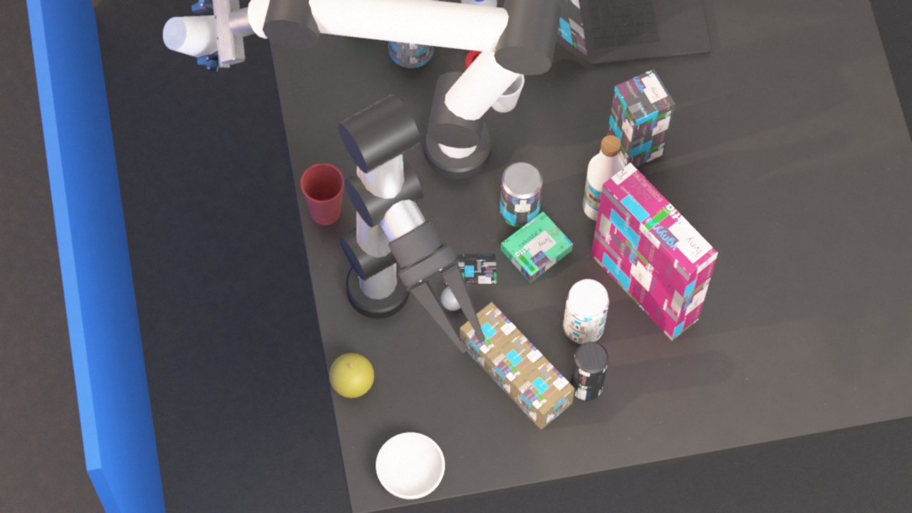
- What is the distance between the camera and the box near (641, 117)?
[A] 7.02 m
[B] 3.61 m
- [B] 3.61 m
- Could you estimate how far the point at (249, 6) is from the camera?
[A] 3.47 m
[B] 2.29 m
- [A] 3.47 m
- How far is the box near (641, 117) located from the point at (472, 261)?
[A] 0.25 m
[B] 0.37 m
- [B] 0.37 m
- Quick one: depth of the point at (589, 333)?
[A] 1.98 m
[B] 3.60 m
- [B] 3.60 m
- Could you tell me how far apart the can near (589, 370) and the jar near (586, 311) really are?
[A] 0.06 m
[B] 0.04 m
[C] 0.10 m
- [C] 0.10 m
